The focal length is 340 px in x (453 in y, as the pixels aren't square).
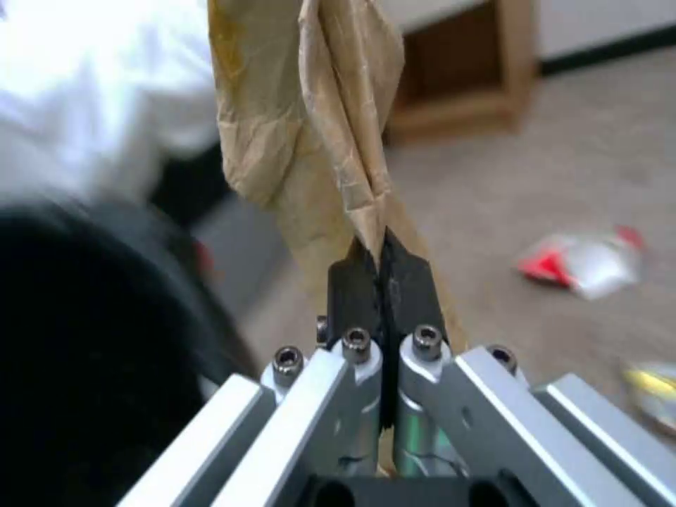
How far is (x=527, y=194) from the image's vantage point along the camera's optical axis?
0.729m

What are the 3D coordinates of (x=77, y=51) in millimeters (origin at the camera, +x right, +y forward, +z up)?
(-397, 516, 232)

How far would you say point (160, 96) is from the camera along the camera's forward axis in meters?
0.588

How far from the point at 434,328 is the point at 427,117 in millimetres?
1092

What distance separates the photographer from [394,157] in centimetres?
116.0

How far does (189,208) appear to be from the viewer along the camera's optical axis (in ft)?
2.358

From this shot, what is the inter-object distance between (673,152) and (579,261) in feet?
1.074

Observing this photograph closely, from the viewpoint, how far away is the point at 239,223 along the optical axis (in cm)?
79.2

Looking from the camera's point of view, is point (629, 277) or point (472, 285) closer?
point (629, 277)

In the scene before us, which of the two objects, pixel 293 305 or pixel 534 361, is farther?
pixel 293 305

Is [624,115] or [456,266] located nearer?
[456,266]

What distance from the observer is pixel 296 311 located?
2.508 ft

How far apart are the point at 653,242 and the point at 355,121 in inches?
24.32

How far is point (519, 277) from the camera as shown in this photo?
577 millimetres

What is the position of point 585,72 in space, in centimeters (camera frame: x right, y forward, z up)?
(74.6, 102.7, 41.4)

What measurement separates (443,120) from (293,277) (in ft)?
1.909

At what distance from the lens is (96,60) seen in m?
0.530

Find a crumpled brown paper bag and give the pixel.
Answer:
(310, 127)
